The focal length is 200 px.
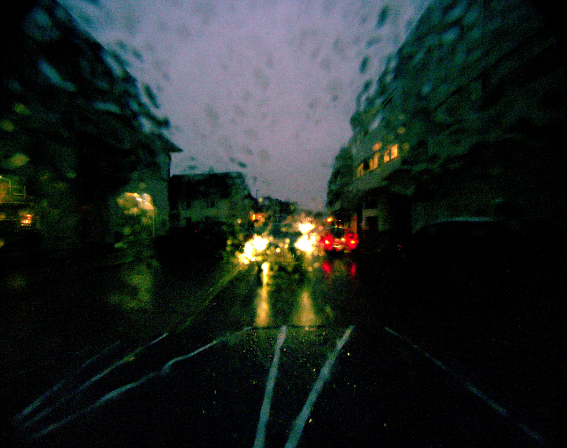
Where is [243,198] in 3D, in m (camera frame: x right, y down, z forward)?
(-7.18, -4.75, 34.72)

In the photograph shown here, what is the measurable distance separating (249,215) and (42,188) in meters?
32.6

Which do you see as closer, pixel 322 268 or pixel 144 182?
pixel 322 268

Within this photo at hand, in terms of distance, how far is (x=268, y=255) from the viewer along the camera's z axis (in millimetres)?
6252

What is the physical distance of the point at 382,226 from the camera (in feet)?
49.0

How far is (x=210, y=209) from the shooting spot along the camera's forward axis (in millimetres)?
29210

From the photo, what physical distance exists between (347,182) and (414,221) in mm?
13950

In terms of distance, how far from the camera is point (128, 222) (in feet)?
39.3

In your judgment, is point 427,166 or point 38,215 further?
point 427,166

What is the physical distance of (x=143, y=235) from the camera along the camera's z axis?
13.4 meters

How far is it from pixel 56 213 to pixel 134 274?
13.7 ft

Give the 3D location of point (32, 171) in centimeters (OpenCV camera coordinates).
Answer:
(-843, -183, 664)

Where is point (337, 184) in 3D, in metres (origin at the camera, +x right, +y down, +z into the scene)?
(7.64, -6.03, 28.70)

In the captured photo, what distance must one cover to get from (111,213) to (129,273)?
514 cm

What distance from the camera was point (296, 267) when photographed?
6.58 m

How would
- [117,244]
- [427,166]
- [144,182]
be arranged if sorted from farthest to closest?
[144,182] > [117,244] > [427,166]

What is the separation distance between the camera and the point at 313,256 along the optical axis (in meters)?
10.1

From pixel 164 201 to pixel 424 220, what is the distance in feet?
54.7

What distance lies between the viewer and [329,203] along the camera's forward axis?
169 ft

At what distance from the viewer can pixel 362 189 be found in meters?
16.6

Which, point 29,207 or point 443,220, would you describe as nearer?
point 29,207

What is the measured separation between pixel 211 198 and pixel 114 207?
19666 mm

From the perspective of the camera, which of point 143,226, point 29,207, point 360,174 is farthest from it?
point 360,174
